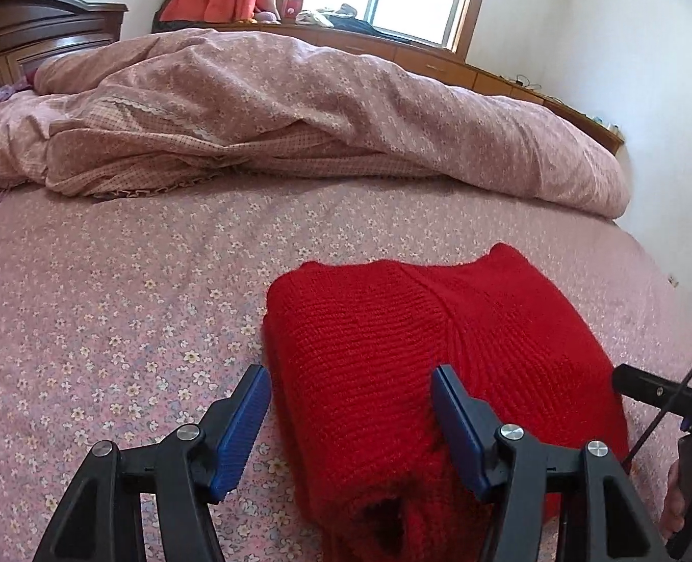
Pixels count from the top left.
The spot at pixel (458, 308) appears at a camera distance of 190 millimeters.
The front-to-back separation from the spot at pixel (281, 306) back to the spot at pixel (514, 240) is 232 millimeters.
A straight line from the spot at pixel (514, 240) to the spot at pixel (118, 412) would be 501 millimeters long.
Along the camera's viewing axis, the spot at pixel (154, 76) is 316 millimeters out.
Between the spot at pixel (203, 106) and the spot at pixel (209, 349), the one lying at greater depth is the spot at pixel (203, 106).
Looking through the camera, the spot at pixel (118, 412) is about 150 millimeters away.
